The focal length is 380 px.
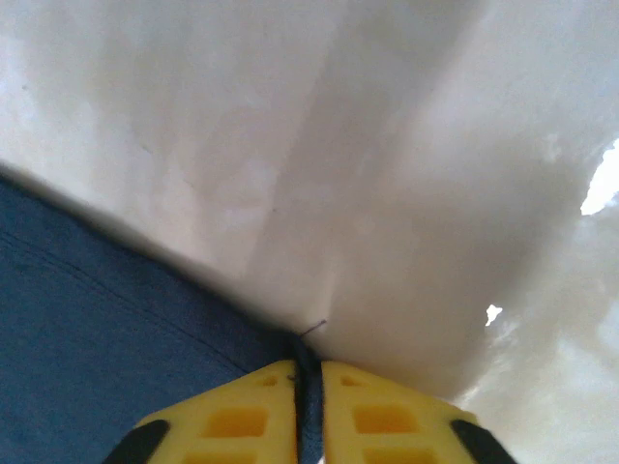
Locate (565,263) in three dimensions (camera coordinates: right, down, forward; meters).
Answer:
(0.043, 0.005, 0.063)

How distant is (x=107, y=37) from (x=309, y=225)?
0.169 ft

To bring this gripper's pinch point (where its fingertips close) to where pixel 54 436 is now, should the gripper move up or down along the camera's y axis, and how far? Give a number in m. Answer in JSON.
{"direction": "down", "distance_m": 0.043}

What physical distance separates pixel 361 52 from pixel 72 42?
2.23 inches

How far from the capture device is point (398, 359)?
0.08 meters

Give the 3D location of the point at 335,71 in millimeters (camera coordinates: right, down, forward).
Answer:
(4, -26, 61)

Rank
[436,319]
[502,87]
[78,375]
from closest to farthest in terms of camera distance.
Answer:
[502,87] < [436,319] < [78,375]

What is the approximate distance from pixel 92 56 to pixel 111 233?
4.1cm

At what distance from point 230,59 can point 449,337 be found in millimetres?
67

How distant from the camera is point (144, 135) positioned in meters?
0.08

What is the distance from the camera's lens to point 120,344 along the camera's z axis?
107 millimetres

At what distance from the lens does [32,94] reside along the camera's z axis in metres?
0.08

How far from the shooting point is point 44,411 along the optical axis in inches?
5.47

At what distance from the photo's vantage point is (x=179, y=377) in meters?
0.10

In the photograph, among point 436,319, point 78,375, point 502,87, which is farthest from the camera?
point 78,375

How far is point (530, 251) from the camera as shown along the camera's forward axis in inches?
2.51

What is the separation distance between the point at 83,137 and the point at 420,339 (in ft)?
0.28

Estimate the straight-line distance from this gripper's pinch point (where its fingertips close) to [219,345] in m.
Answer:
0.03

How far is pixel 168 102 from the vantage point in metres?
0.07

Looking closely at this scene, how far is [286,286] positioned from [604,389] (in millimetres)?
65

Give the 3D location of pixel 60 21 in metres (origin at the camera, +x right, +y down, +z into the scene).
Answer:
(-0.047, -0.041, 0.072)

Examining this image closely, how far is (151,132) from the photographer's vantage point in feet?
0.25

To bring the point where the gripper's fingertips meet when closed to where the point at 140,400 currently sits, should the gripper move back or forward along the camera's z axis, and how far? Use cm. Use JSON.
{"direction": "forward", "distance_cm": 2.3}

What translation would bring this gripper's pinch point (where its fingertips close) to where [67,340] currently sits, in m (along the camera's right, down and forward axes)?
(-0.074, -0.004, 0.021)

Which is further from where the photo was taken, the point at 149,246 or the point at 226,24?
the point at 149,246

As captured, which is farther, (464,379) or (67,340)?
(67,340)
